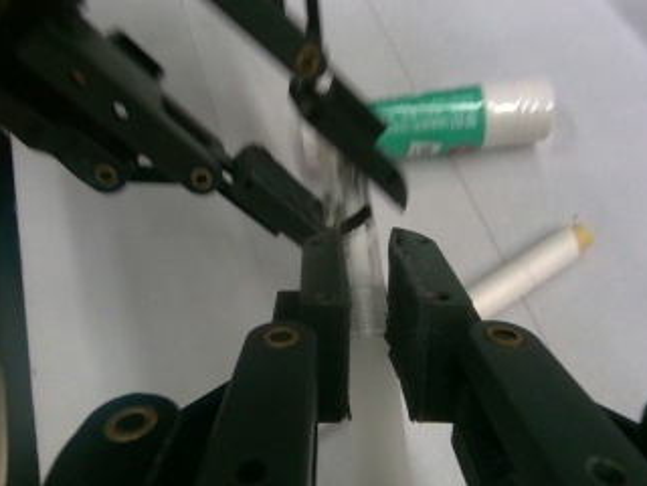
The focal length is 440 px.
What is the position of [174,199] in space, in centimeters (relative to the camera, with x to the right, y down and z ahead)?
(-6.8, -2.0, 20.3)

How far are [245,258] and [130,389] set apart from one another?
0.231 feet

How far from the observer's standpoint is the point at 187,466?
5.8 cm

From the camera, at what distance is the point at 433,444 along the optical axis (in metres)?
0.155

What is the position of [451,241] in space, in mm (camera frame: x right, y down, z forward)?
(52, 0, 177)

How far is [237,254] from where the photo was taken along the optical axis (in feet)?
0.624

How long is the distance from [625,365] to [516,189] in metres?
0.075

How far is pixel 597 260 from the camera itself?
16.5 cm

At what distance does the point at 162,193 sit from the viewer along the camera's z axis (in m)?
0.205

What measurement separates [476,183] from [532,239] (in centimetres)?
3.2

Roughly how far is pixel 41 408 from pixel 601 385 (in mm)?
217

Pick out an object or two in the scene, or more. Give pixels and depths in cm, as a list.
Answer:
- glue stick (464, 114): 16.7 cm

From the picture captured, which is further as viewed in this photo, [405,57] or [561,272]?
[405,57]

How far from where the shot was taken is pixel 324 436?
16.1 cm

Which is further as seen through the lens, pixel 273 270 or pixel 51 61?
pixel 273 270

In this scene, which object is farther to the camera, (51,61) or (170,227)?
(170,227)

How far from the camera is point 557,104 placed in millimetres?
188

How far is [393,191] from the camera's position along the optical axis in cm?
11.5
